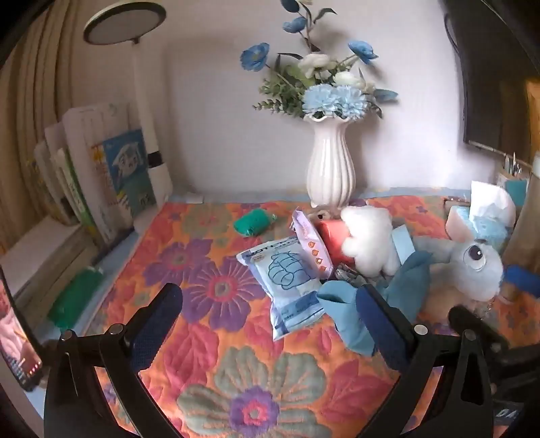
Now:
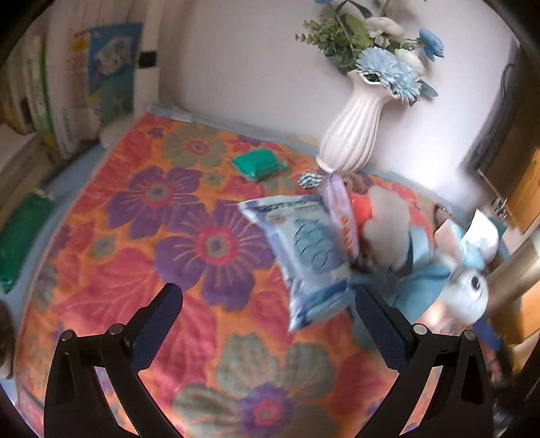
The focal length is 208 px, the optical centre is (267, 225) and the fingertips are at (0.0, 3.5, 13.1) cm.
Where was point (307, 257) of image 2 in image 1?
[277, 279]
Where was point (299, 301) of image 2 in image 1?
[274, 315]
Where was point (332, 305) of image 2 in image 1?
[312, 316]
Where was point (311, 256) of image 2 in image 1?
[280, 278]
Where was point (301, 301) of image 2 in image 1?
[276, 315]
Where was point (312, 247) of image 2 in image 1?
[282, 271]
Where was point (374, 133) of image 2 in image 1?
[346, 162]
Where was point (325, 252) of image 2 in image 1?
[292, 272]
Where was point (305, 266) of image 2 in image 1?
[276, 286]
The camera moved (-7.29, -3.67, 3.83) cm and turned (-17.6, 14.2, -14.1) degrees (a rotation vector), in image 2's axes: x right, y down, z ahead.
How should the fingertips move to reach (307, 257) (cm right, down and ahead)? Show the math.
In image 1: (277, 279)
Lens distortion: small
Corrected for the turn = (277, 279) rotated by (17.6, -14.2, 14.1) degrees = (220, 209)
Shift in x = 220 - 307 = -87 px
Pixels from centre = 220 - 267 = -47 px
Depth = (focal length * move right - pixels from centre * move ahead) / shift = (208 * (-7.29) - (-47) * 3.83) / (-87) = (-1516.32 - (-180.01)) / (-87) = -1336.31 / (-87) = 15.4 cm
Right of the camera = (x - centre x) * depth / focal length = (307 - 267) * 15.4 / 208 = 3.0 cm
Down from the camera = (y - centre y) * depth / focal length = (257 - 225) * 15.4 / 208 = 2.4 cm
Offset = (right, down, depth) - fingertips = (3.0, 2.4, 15.4) - (0.0, 3.5, 13.1) = (3.0, -1.1, 2.3) cm
Is that point where the fingertips would close? no
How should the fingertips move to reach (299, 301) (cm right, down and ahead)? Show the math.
In image 1: (274, 315)
Lens distortion: small
Corrected for the turn = (274, 315) rotated by (17.6, -14.2, 14.1) degrees = (210, 241)
Shift in x = 210 - 299 = -89 px
Pixels from centre = 210 - 267 = -57 px
Depth = (focal length * move right - pixels from centre * move ahead) / shift = (208 * (-7.29) - (-57) * 3.83) / (-89) = (-1516.32 - (-218.31)) / (-89) = -1298.01 / (-89) = 14.6 cm
Right of the camera ~ 2.4 cm
Down from the camera ~ 5.6 cm
Offset = (right, down, depth) - fingertips = (2.4, 5.6, 14.6) - (0.0, 3.5, 13.1) = (2.4, 2.1, 1.5) cm
Is that point where the fingertips would close? no
